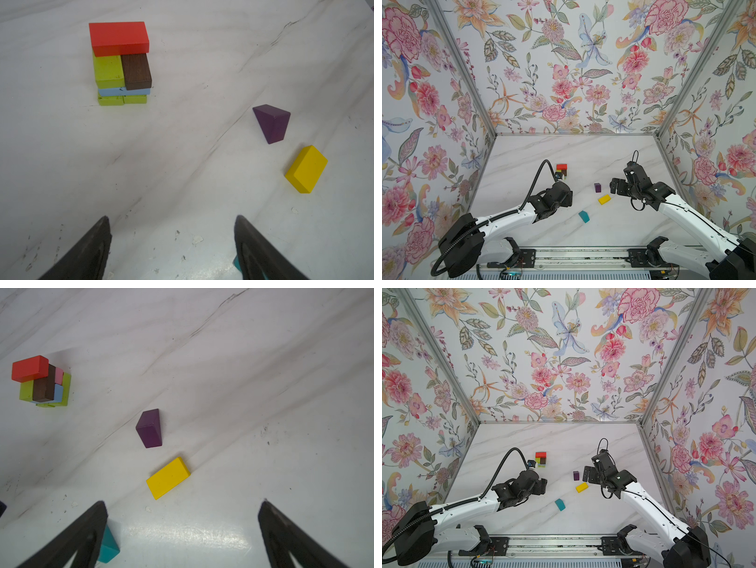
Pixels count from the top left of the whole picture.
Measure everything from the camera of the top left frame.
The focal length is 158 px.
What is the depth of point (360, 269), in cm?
20.1
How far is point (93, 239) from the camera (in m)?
0.075
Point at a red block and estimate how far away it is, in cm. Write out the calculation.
Pixel: (119, 38)
Endpoints: (91, 40), (147, 35)
Apparent size = √((147 - 91)² + (40 - 35)²) = 56 px
True size ≈ 6.0 cm
Depth = focal length · true size / apparent size = 158 · 6.0 / 56 = 16.9 cm
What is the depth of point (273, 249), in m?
0.067
